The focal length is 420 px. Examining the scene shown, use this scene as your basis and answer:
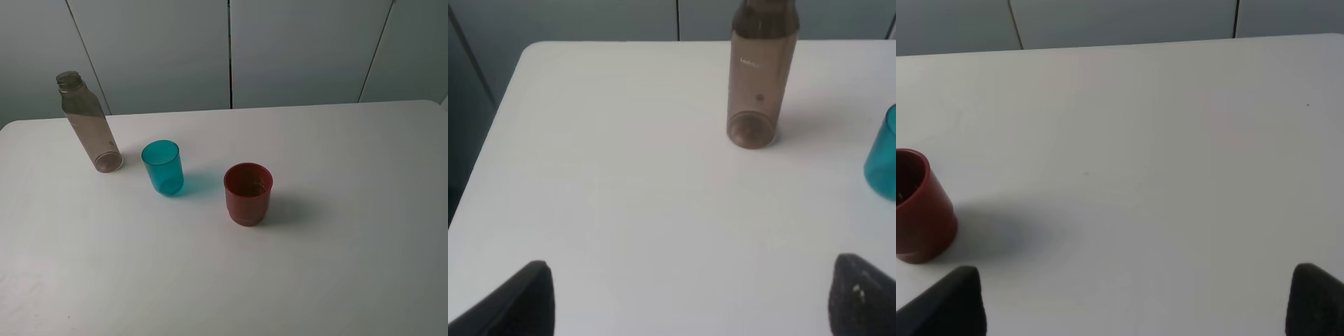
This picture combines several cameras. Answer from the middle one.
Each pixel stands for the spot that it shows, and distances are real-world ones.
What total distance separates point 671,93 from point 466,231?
0.999 ft

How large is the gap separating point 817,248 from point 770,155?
128 mm

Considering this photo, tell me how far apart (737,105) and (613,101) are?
0.596 feet

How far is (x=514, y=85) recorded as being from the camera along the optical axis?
0.602 meters

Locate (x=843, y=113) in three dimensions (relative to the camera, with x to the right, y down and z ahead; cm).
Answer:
(22.5, -6.8, 56.2)

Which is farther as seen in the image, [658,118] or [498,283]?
[658,118]

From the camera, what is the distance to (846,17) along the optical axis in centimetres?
74.2

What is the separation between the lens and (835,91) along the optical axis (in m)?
0.589

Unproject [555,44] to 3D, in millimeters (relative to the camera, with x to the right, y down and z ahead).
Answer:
(-179, -187, 662)

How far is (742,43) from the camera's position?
415mm

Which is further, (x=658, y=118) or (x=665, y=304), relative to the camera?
(x=658, y=118)

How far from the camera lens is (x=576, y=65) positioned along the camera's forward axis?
0.627 meters

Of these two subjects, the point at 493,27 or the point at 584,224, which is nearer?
the point at 584,224

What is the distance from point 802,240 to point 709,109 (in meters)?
0.215

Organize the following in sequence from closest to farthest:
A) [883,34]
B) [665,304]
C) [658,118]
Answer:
[665,304] → [658,118] → [883,34]

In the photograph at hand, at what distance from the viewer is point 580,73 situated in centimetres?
61.7

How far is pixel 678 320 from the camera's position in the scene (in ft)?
1.280

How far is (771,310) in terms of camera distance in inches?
15.58

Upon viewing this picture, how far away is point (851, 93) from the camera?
0.587 meters

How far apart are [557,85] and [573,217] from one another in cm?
22.6

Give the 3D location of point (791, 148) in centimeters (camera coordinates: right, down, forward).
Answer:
(14.8, -2.1, 52.3)

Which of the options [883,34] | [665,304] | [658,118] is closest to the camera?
[665,304]

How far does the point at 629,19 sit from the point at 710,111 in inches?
12.41
